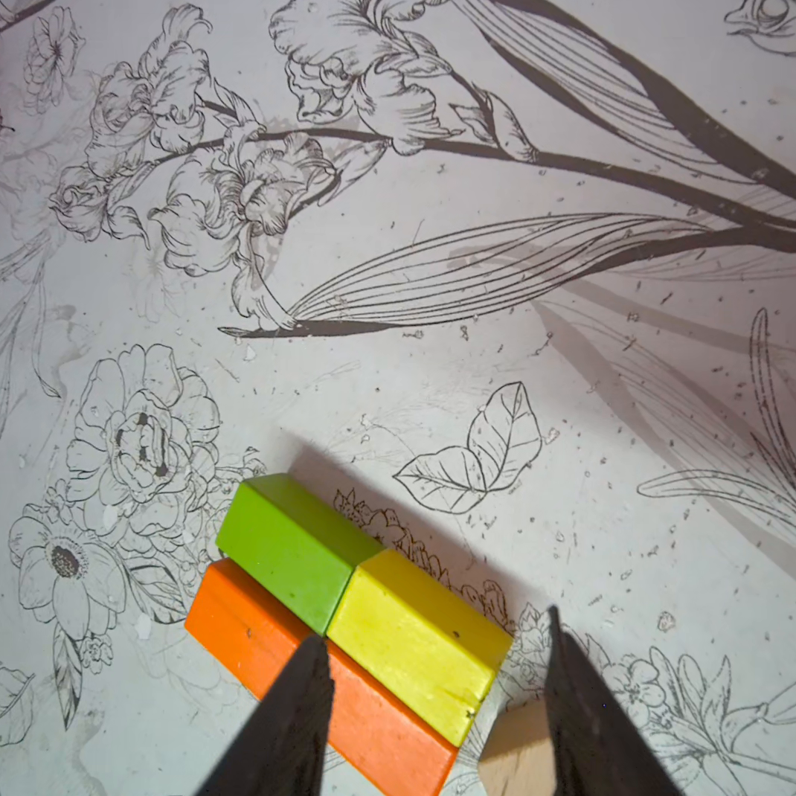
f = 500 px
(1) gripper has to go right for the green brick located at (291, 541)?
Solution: No.
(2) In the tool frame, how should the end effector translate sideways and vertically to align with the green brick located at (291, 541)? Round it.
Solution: To line the gripper up with the green brick located at (291, 541) in its own frame, it should move 0.06 m left and 0.05 m down.
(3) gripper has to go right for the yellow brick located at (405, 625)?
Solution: No.
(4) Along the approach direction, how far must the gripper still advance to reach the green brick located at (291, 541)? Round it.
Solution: Projected onto the approach axis, the distance from the fingertips to the green brick located at (291, 541) comes to 0.09 m.
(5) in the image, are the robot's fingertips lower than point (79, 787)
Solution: No.
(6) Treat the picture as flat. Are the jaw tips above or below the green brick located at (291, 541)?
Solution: In the picture, the jaw tips are below the green brick located at (291, 541).
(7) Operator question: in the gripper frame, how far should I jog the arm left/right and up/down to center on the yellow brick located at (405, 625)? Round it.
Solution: The sideways and vertical offset from the gripper's axis to the yellow brick located at (405, 625) is 0.01 m left and 0.06 m down.
